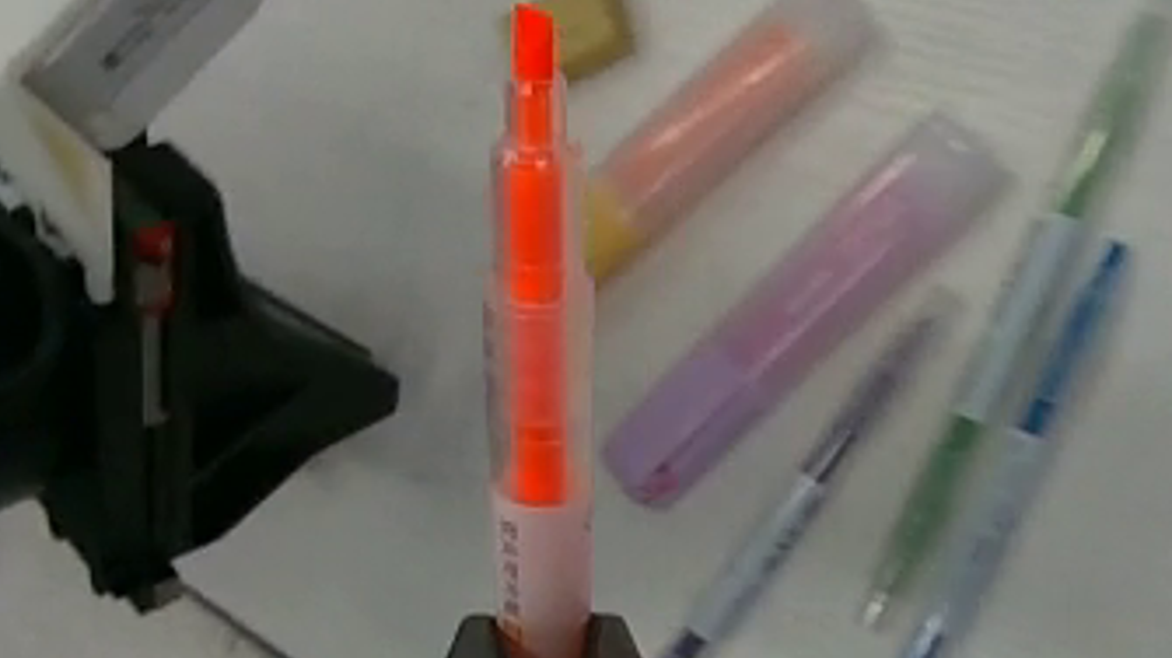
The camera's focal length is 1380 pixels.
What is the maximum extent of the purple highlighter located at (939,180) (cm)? 11.6 centimeters.
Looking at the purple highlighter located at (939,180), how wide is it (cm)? 2.3 centimeters.
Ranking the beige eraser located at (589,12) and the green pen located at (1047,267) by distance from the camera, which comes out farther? The beige eraser.
